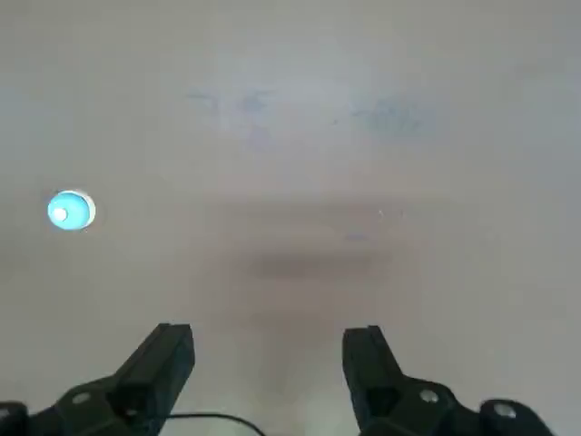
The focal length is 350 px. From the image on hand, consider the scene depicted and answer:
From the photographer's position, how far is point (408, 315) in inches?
24.09

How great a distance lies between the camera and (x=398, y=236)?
576 millimetres

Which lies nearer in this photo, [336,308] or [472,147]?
[472,147]

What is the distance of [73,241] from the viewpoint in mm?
575

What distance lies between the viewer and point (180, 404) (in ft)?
2.156

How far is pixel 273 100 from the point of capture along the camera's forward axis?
0.524 m

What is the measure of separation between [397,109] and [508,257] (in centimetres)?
31.4

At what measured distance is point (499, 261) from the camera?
1.928ft

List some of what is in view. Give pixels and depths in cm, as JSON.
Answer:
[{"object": "blue bell", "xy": [70, 209], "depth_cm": 53.1}]

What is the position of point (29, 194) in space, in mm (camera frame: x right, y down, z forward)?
(-421, -43, 556)

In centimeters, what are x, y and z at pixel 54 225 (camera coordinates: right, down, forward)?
(-38.9, 0.6, 56.8)

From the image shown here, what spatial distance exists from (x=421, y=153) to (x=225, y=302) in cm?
40.3

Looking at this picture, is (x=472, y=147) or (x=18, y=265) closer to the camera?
(x=472, y=147)

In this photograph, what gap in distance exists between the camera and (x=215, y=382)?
2.111 feet

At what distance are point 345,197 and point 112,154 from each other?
14.58 inches

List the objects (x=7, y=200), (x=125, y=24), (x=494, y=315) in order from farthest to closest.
(x=494, y=315) > (x=7, y=200) > (x=125, y=24)

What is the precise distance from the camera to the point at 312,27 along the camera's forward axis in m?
0.501

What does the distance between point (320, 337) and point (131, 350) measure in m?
0.341
